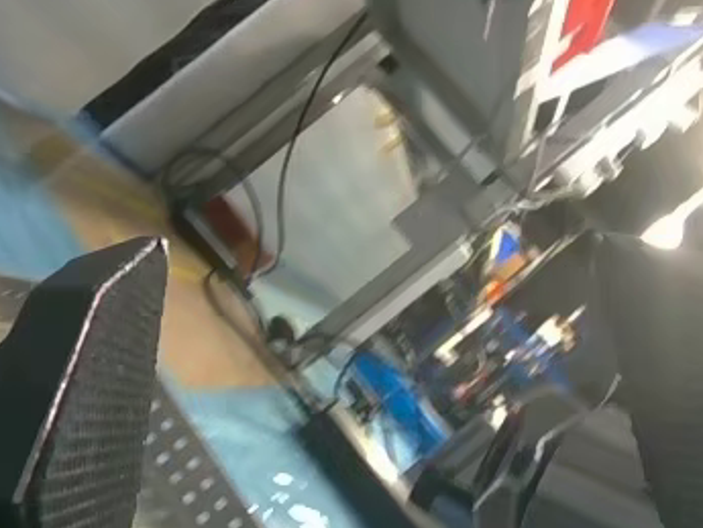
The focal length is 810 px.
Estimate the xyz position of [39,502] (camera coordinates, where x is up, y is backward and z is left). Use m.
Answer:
(-0.019, -0.063, 0.024)

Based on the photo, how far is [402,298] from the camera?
1.068 metres

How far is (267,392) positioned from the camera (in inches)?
35.04

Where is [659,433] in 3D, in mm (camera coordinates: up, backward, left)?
(-18, -92, -33)

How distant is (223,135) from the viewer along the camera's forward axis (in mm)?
1131

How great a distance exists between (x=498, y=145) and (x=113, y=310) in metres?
0.975

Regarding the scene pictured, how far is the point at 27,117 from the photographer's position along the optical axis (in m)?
0.792

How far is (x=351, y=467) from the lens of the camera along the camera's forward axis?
87.5 centimetres

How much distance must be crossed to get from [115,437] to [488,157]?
1056 mm

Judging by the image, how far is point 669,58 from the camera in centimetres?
106.0

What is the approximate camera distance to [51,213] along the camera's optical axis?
65.3 centimetres

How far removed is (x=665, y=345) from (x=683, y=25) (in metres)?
1.094

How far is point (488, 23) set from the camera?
23.41 inches

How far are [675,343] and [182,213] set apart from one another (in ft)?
3.346

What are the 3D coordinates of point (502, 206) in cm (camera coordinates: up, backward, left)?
(7.9, -109.4, -20.1)

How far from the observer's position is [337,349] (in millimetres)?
1060
